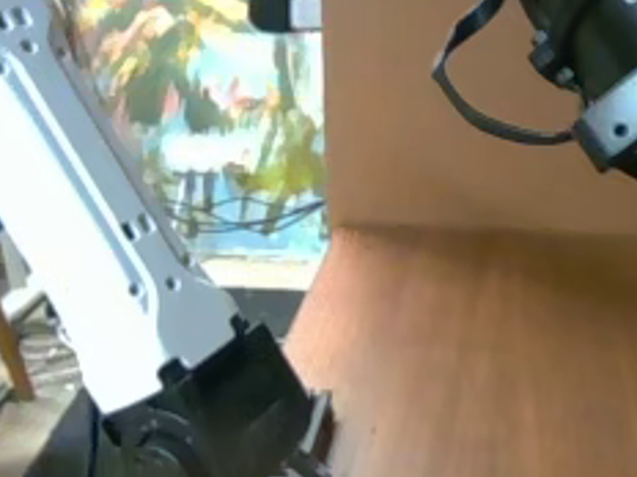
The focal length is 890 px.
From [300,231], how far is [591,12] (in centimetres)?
253.1

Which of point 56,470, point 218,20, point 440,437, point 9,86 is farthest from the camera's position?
point 218,20

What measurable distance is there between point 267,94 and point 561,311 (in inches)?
75.29

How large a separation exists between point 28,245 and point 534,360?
1.445 ft

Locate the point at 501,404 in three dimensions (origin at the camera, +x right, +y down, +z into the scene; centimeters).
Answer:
(13.9, 12.5, 66.2)

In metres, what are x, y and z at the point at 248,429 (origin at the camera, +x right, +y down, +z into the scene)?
(-0.031, 0.087, 0.412)

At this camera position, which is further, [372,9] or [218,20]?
[218,20]

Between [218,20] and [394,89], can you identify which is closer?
[394,89]

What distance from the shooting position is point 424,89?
2.967 feet

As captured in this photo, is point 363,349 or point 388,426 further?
point 363,349

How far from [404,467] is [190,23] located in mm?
2148

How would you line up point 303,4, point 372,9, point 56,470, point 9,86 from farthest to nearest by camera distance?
1. point 56,470
2. point 303,4
3. point 372,9
4. point 9,86

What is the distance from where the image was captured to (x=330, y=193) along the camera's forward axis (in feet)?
3.197

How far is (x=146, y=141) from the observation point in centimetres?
273.4

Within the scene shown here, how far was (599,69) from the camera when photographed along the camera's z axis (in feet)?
0.714

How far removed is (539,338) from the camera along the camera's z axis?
2.450 ft

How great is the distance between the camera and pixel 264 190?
271.8 centimetres

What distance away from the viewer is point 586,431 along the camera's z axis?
0.628 meters

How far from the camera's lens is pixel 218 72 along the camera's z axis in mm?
2607

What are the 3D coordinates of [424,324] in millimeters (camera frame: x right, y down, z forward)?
(94, 75, 775)

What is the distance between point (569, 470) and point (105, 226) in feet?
1.186

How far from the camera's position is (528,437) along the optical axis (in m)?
0.625

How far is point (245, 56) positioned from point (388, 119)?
1716 millimetres
